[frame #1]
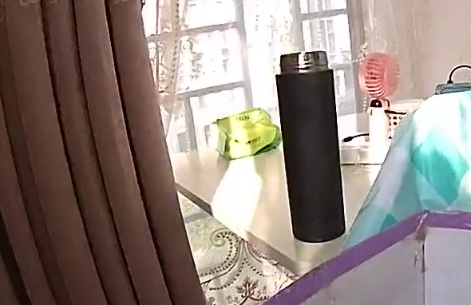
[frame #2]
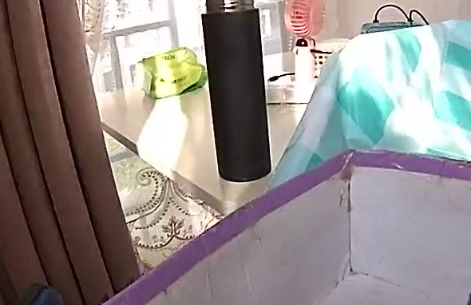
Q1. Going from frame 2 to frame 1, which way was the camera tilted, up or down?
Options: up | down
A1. up

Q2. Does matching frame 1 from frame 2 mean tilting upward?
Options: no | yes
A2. yes

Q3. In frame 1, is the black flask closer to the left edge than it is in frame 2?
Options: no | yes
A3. no

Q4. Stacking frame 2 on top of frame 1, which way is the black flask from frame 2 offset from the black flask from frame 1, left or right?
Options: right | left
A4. left

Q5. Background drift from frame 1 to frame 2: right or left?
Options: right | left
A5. left

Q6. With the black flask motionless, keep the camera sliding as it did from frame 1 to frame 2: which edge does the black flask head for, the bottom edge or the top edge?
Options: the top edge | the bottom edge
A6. the top edge

